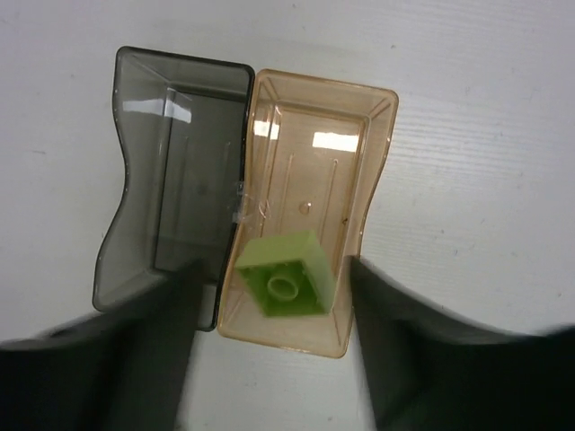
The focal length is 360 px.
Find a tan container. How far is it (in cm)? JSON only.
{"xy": [320, 132], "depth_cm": 26.0}
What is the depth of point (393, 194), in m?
0.264
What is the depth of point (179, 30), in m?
0.255
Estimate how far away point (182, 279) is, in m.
0.119
